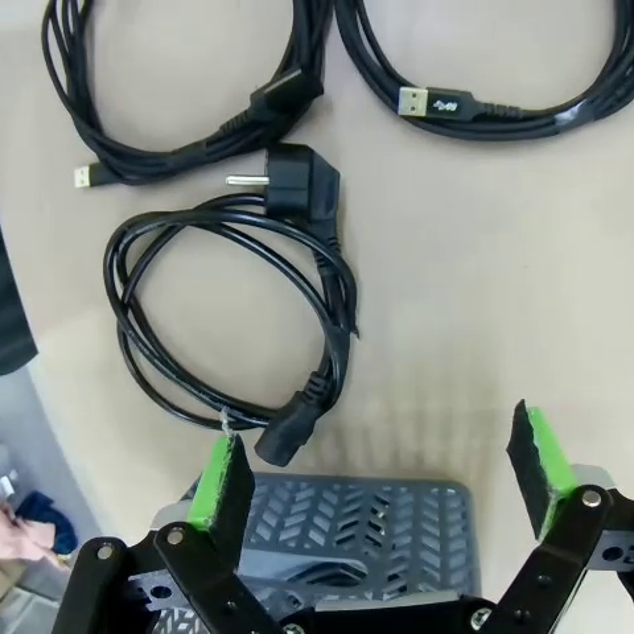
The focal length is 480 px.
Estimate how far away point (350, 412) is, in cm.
28.9
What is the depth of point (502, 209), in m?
0.22
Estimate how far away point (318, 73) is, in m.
0.21
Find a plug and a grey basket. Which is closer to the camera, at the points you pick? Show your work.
Plug: pixel (299, 181), depth ≈ 21.2 cm
Grey basket: pixel (325, 538), depth ≈ 25.8 cm
Depths: 21.2 < 25.8
Answer: plug
